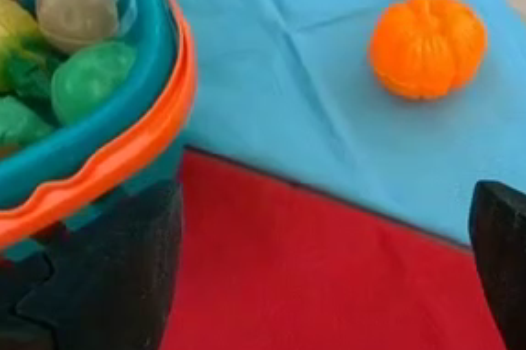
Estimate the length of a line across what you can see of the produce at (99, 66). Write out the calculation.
Actual size ≈ 4.4 cm
Edges: (55, 111), (124, 42)
Size in pixels = √((124 − 55)² + (111 − 42)²) = 98 px
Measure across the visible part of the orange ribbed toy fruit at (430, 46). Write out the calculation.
Actual size ≈ 5.0 cm
Edges: (371, 46), (484, 46)
Size in pixels = 484 − 371 = 113 px
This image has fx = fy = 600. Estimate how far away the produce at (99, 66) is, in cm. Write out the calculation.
Distance = focal length × actual size ÷ size in pixels = 600 × 4.4 ÷ 98 = 26.9 cm
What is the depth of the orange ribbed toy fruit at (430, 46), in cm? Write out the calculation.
Distance = focal length × actual size ÷ size in pixels = 600 × 5.0 ÷ 113 = 26.5 cm
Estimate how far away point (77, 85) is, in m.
0.262
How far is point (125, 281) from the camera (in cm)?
7.5
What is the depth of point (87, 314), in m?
0.064
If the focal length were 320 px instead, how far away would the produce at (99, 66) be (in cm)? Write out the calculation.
Distance = focal length × actual size ÷ size in pixels = 320 × 4.4 ÷ 98 = 14.4 cm
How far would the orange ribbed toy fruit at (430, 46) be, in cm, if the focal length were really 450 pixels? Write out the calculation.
Distance = focal length × actual size ÷ size in pixels = 450 × 5.0 ÷ 113 = 19.9 cm
